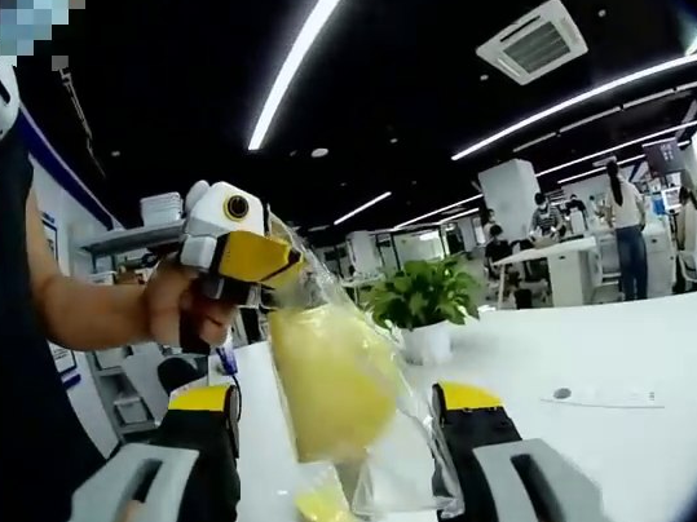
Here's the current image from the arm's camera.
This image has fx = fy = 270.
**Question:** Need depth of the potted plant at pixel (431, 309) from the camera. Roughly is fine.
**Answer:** 73 cm.

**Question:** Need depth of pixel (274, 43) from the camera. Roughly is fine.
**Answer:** 163 cm.

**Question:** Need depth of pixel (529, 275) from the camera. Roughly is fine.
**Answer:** 318 cm.

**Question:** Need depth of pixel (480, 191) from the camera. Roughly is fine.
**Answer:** 541 cm.

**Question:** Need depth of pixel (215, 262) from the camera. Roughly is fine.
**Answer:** 16 cm.

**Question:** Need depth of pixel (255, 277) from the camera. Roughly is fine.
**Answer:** 15 cm.

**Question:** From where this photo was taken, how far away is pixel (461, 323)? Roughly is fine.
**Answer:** 71 cm.

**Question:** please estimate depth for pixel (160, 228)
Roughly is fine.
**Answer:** 196 cm.

